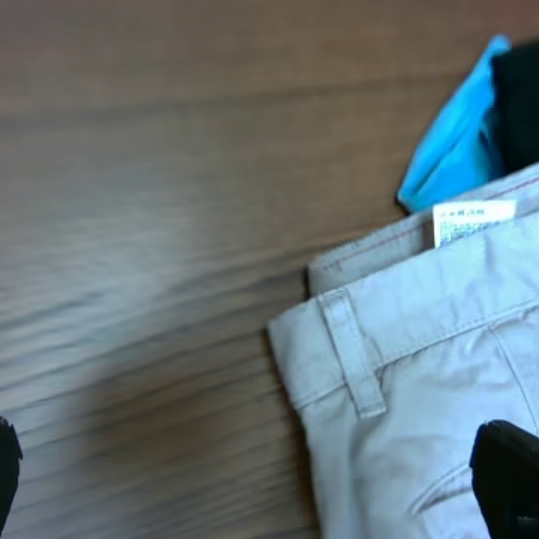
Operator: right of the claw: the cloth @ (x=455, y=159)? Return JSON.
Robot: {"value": true}
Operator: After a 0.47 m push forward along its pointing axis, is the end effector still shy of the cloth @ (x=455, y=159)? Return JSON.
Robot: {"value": false}
